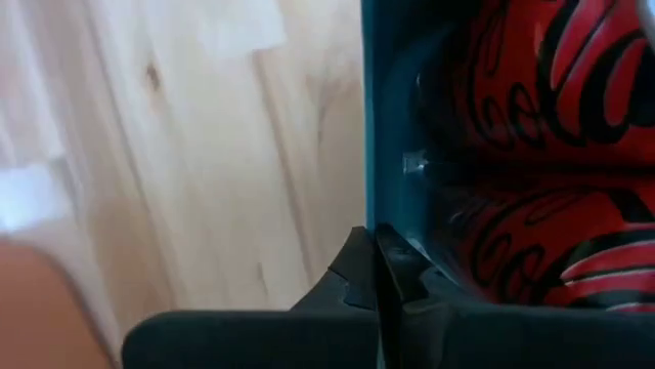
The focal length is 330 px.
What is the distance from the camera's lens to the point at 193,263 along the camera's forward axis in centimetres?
18.7

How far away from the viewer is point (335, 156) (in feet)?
0.587

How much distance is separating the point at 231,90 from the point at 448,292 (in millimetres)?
152

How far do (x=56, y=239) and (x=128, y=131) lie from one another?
0.248ft

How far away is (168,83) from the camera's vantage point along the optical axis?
0.175 metres

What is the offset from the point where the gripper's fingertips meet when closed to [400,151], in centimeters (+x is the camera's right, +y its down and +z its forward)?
(2.3, -3.6, 5.4)

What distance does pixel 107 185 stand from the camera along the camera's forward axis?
0.596 feet

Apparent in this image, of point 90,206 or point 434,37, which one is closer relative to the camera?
point 434,37

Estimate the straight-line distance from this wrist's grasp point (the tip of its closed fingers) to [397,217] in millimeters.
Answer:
60

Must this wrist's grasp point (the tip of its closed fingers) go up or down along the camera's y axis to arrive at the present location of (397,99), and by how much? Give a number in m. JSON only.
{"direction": "up", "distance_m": 0.060}

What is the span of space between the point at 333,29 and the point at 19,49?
165mm

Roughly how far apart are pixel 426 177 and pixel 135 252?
165 millimetres

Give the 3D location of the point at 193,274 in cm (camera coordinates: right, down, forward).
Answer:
(-7.9, 5.0, 18.8)

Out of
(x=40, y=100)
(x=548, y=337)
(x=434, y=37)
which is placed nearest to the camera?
(x=548, y=337)

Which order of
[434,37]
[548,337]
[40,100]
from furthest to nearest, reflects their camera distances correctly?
[40,100]
[434,37]
[548,337]

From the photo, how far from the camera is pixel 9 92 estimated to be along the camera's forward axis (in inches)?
6.90

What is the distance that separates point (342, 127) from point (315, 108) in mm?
17

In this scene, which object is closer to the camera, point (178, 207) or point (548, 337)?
point (548, 337)

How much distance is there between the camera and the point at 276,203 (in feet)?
0.599

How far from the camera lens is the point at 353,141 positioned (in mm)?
178

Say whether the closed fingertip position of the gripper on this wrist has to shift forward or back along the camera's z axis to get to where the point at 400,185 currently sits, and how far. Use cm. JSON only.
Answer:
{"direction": "forward", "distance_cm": 5.6}

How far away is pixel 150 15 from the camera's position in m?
0.170

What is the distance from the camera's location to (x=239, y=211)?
0.183m

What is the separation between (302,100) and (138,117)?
8.9 centimetres

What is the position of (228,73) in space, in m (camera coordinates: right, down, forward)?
(-0.054, -0.060, 0.174)

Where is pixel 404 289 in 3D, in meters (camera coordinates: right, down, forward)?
(0.015, 0.021, 0.066)

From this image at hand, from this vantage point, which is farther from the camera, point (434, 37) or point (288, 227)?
point (288, 227)
